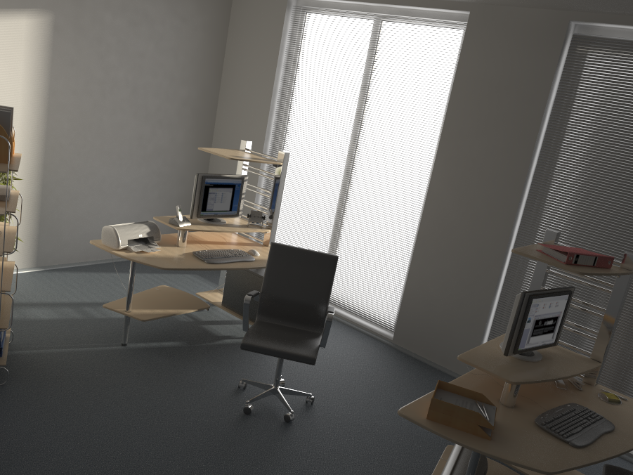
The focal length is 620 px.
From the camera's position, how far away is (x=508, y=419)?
10.3ft

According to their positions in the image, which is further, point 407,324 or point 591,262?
point 407,324

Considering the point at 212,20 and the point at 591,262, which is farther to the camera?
the point at 212,20

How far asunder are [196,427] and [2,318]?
1.42m

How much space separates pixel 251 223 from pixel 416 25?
2.23m

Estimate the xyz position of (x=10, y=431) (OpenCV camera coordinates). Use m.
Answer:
(-1.72, 1.09, 3.46)

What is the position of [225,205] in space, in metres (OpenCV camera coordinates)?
(-0.77, -0.27, 5.22)

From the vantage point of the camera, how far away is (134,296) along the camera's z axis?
16.3 ft

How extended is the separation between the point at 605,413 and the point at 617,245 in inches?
59.7

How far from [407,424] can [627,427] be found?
1500 mm

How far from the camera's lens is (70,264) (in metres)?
6.11

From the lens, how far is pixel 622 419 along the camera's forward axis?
11.1 feet

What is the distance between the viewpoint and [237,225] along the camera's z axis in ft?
17.3

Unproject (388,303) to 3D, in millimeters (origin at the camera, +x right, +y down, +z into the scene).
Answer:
(668, 620, 5804)

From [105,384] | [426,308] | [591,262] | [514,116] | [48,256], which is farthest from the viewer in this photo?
[48,256]

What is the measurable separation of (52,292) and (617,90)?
4.79 metres

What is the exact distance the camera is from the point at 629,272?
11.6 ft

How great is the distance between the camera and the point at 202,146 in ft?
22.8

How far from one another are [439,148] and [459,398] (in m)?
2.68

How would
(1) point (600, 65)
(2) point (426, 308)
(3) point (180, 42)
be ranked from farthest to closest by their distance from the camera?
(3) point (180, 42) → (2) point (426, 308) → (1) point (600, 65)

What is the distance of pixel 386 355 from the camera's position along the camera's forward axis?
5.46m

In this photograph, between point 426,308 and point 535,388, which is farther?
point 426,308

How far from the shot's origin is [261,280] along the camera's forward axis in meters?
5.17
